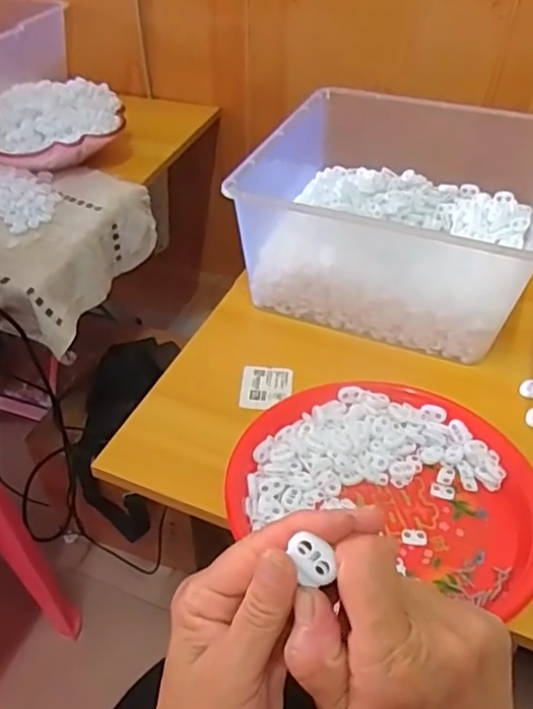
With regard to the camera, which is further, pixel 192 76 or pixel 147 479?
pixel 192 76

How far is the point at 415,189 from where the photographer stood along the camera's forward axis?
0.781m

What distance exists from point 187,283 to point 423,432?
2.833 feet

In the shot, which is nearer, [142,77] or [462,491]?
[462,491]

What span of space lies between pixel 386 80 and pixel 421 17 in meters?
0.089

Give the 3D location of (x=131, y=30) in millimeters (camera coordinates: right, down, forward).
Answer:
(-223, -524, 1045)

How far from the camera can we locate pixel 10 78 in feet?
3.274

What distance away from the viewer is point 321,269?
624mm

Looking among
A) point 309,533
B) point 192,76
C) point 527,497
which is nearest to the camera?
point 309,533

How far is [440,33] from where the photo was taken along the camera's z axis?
35.99 inches

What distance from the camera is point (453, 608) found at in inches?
9.52

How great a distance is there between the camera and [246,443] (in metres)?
0.515

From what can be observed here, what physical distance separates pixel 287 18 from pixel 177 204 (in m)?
0.393

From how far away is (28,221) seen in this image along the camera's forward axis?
79.7cm

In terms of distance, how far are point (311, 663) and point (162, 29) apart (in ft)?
3.412

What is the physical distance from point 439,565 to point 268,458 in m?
0.155

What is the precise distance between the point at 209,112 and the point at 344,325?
58.9 centimetres

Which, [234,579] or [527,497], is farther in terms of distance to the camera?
[527,497]

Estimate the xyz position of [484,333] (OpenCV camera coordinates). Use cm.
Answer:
(20.3, -1.8, 60.2)

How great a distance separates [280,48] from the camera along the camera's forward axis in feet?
3.215

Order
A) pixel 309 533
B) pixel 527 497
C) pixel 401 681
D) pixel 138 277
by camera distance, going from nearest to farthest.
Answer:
pixel 401 681 < pixel 309 533 < pixel 527 497 < pixel 138 277

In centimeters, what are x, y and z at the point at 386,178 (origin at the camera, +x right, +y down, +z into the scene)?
(14.3, -21.1, 78.6)

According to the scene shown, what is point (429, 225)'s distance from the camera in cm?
76.8
